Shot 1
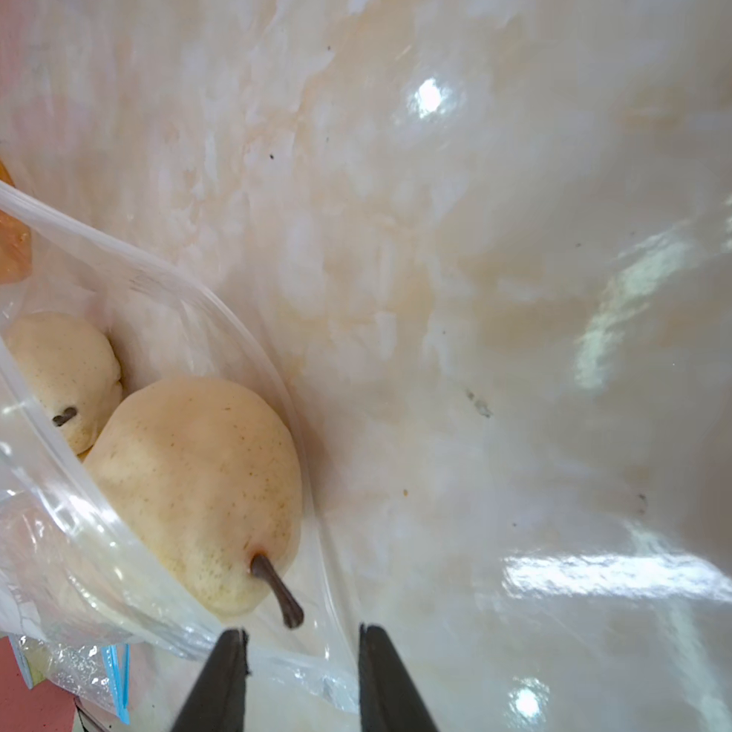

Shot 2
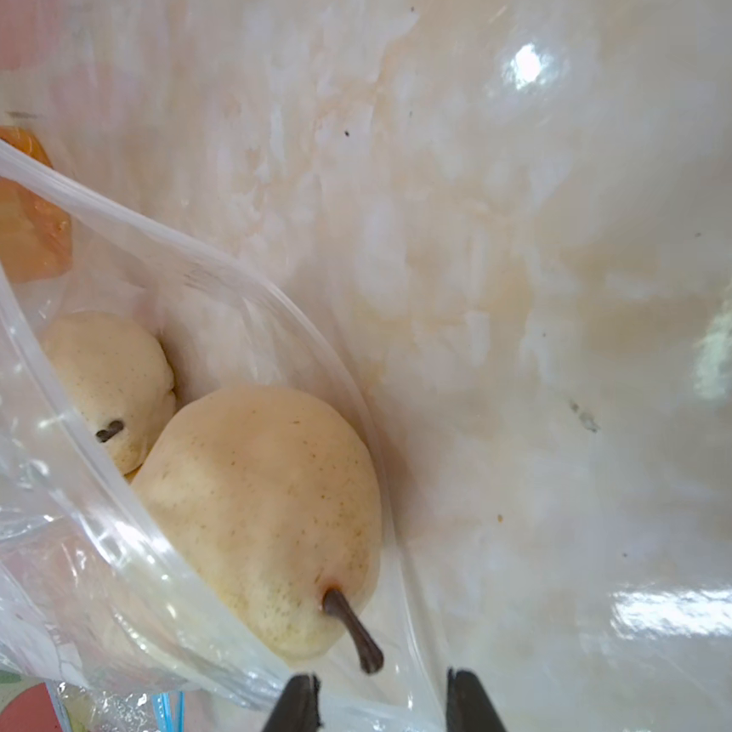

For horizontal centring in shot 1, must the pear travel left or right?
Right

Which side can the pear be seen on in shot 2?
Left

